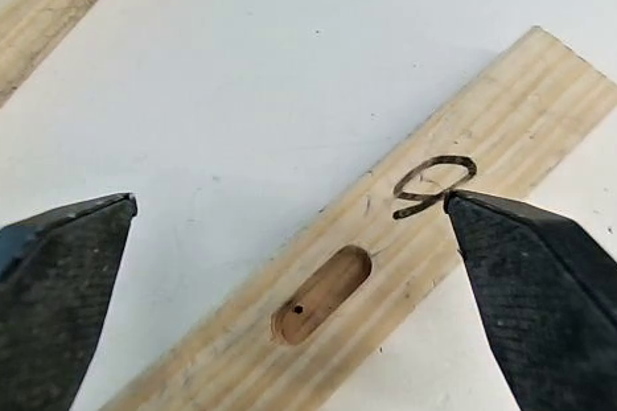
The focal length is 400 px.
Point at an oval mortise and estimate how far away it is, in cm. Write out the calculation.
Pixel: (345, 271)
Endpoints: (277, 337), (365, 251)
Size in the image = sqrt((365 - 277)^2 + (337 - 251)^2) = 123 px
True size: about 3.4 cm
Distance from the camera = focal length * true size / size in the image = 400 * 3.4 / 123 = 11.1 cm
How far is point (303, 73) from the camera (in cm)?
15.3
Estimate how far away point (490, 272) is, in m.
0.08
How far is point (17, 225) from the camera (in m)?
0.07
